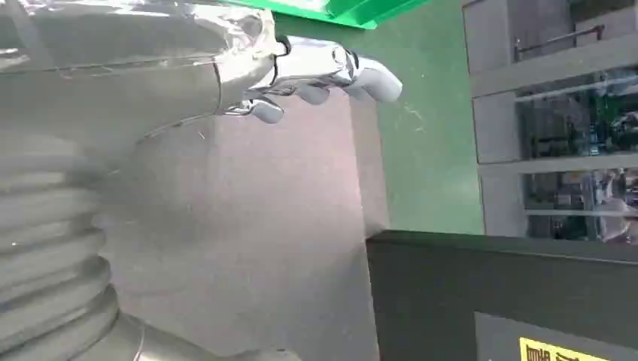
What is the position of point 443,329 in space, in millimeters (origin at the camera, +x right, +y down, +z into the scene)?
(96, 118, 257)

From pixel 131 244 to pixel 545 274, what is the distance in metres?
0.24

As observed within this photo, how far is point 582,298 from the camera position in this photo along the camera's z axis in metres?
0.19

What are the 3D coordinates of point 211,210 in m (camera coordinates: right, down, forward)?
(-0.067, 0.017, 0.189)

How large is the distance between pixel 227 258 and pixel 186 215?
0.122 ft

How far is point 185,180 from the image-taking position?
0.18m

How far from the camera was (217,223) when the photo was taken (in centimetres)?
19.2

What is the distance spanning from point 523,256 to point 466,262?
39 millimetres

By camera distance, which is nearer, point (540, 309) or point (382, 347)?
point (540, 309)

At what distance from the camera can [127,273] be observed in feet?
0.51

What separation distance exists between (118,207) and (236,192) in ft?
0.22

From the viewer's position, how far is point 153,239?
164 millimetres

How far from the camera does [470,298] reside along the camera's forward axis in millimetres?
240

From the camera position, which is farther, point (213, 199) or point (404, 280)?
point (404, 280)

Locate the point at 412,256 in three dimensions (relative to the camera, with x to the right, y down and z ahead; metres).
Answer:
(0.074, 0.063, 0.270)

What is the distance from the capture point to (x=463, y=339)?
0.25 metres

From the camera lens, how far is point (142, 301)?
0.16 m

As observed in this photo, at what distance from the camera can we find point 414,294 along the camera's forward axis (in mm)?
272

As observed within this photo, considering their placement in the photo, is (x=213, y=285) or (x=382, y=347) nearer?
(x=213, y=285)

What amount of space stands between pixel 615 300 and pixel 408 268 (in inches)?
5.17

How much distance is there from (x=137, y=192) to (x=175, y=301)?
0.202 ft
